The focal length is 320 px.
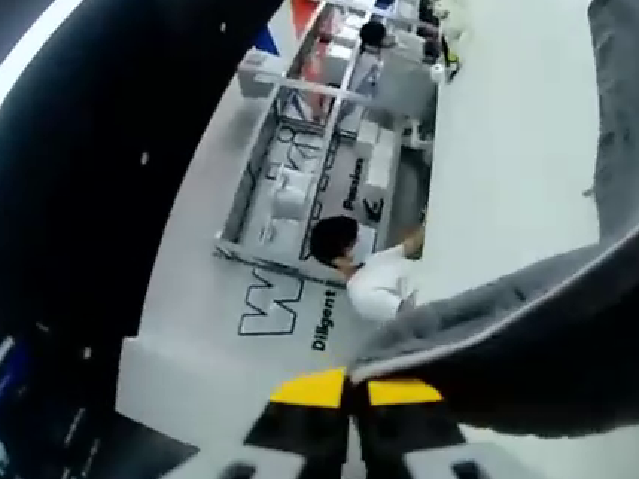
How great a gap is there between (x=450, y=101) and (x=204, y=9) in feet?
11.587

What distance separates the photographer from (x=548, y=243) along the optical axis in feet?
1.396

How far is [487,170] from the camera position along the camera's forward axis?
70.7cm

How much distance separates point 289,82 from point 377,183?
5.317 feet

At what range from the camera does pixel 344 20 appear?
3.808m

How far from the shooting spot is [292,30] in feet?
14.456

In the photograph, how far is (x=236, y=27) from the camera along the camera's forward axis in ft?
11.978

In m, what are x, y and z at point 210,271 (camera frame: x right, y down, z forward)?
(-1.154, 0.338, 3.167)

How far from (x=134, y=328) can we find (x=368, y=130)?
3271 mm

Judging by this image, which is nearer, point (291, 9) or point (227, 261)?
point (227, 261)

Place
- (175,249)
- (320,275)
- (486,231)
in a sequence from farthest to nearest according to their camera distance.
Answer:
1. (175,249)
2. (320,275)
3. (486,231)

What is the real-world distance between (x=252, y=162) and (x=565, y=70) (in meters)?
3.047

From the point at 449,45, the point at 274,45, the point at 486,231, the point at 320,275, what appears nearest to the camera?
the point at 486,231

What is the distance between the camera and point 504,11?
26.60 inches

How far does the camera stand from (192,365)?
276.6 centimetres

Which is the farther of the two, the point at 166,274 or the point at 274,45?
the point at 274,45

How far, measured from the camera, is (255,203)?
3.353 m

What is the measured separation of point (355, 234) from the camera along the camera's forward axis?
148.9 cm

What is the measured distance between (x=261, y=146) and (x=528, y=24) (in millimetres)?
3146

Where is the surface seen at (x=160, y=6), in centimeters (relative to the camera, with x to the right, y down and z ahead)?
(-177.4, -230.9, 224.6)

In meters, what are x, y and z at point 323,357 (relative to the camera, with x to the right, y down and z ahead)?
(0.016, 1.172, 2.969)

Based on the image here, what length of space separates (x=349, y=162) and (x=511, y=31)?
3125 millimetres

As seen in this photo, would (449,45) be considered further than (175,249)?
No
